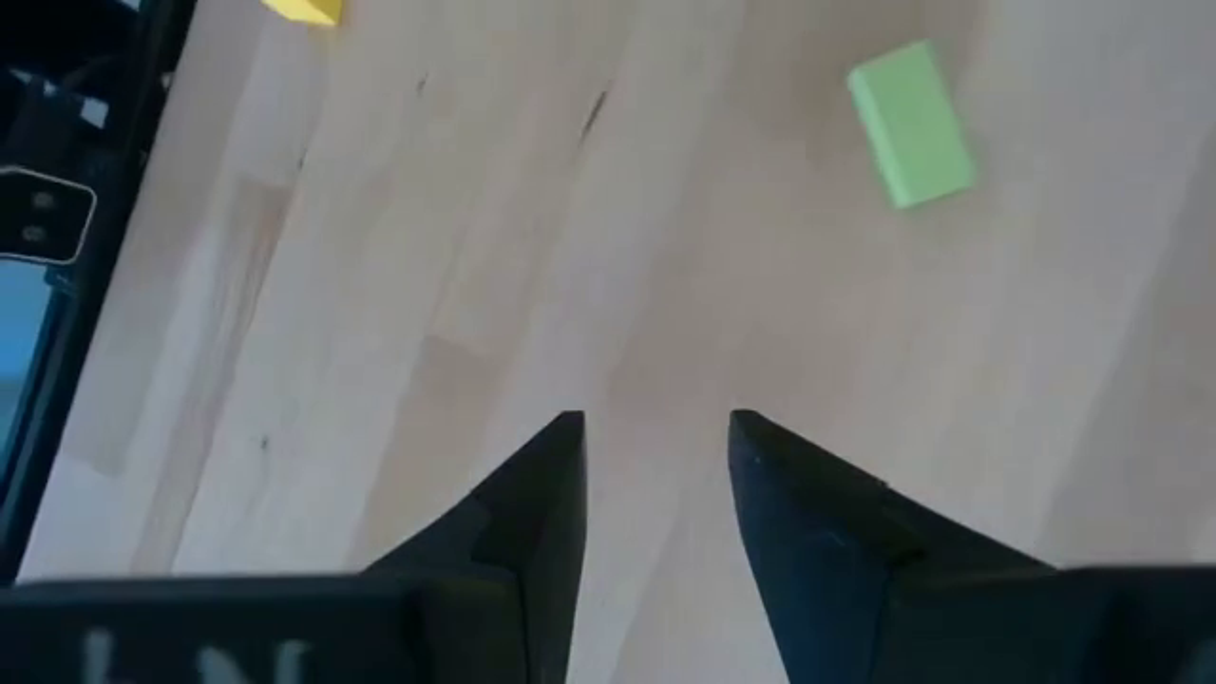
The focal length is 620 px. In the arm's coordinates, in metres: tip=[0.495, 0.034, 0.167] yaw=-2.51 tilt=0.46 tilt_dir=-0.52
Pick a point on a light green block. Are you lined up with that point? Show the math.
Light green block: pixel (897, 84)
Where the gripper would land: (709, 405)
Error right in the picture: about 0.079 m
Error up in the picture: about 0.134 m
Picture right, in the arm's axes = (cos(yaw), sin(yaw)) = (cos(-2.51), sin(-2.51)) = (-0.807, -0.590)
Picture up, in the arm's axes = (-sin(yaw), cos(yaw)) = (0.590, -0.807)
Move = error right * picture right + error up * picture up = 0.079 * (-0.807, -0.590) + 0.134 * (0.590, -0.807) = (0.015, -0.155) m
Goal = tip + move = (0.495, 0.034) + (0.015, -0.155) = (0.510, -0.121) m
Length of the move = sqrt(0.015^2 + (-0.155)^2) = 0.156 m
Lined up (within 0.02 m)? 0.156 >= 0.02, so no
